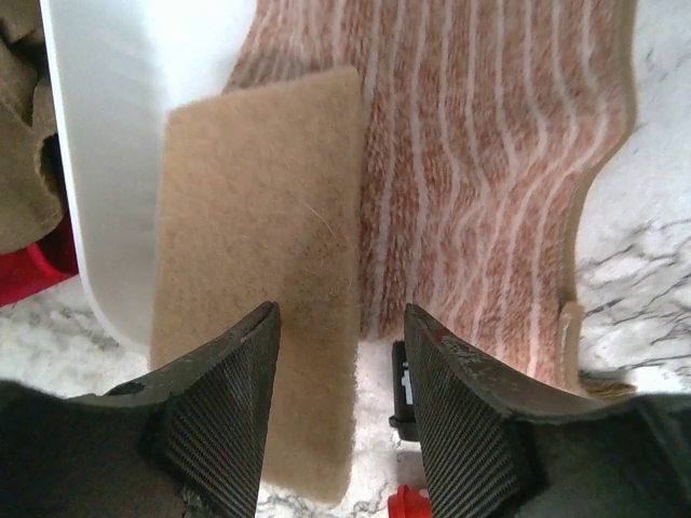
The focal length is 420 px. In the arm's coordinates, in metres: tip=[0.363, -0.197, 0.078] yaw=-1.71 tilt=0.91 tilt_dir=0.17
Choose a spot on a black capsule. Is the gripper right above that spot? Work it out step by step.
Black capsule: pixel (400, 389)
Going straight down, the gripper lands at: (329, 310)
Error right in the image ≈ 0.014 m
Error up in the image ≈ -0.041 m
Image right, in the arm's axes = (cos(yaw), sin(yaw)) = (cos(-1.71), sin(-1.71)) = (-0.139, -0.990)
Image up, in the arm's axes = (-sin(yaw), cos(yaw)) = (0.990, -0.139)
Move = error right × image right + error up × image up = 0.014 × (-0.139, -0.990) + (-0.041) × (0.990, -0.139) = (-0.043, -0.008) m
Target = tip + move = (0.363, -0.197) + (-0.043, -0.008) = (0.320, -0.205) m
Length of the move = √((-0.043)² + (-0.008)²) = 0.044 m
Lined up (within 0.02 m)? 0.044 ≥ 0.02, so no
